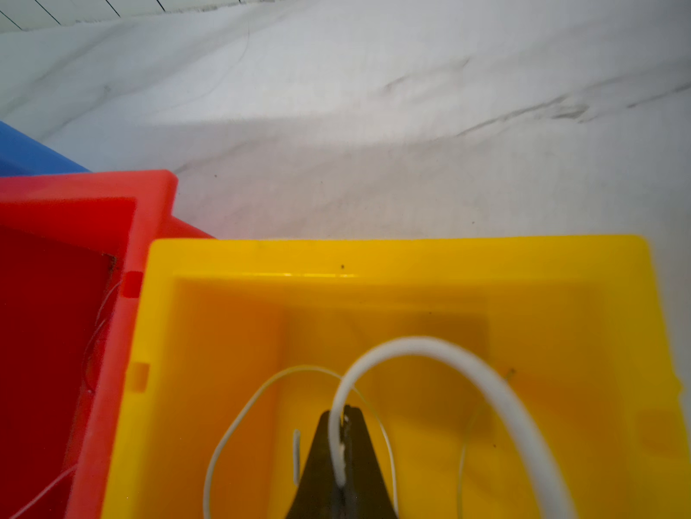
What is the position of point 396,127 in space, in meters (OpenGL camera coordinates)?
(0.029, 0.069, -0.164)

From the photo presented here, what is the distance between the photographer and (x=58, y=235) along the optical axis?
5.51 inches

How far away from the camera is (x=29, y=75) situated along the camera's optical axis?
251 mm

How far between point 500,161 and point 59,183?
18.5 centimetres

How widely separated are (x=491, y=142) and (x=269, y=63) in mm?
150

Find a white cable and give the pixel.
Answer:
(432,348)

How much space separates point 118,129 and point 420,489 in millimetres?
283

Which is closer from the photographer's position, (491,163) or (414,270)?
(414,270)

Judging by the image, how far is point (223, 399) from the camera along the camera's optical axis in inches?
3.94

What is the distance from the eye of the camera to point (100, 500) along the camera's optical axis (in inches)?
2.77

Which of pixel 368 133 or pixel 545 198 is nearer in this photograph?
pixel 545 198

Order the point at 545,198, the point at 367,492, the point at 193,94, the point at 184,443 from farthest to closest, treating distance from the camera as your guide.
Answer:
the point at 193,94 > the point at 545,198 > the point at 184,443 > the point at 367,492

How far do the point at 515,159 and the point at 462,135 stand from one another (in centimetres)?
2.9

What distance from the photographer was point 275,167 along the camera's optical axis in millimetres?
175

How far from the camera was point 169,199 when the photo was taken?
0.297ft

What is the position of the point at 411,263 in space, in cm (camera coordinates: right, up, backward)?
(1.5, -0.1, -6.8)

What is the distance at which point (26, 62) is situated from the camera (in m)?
0.257

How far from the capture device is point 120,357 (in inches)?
3.04
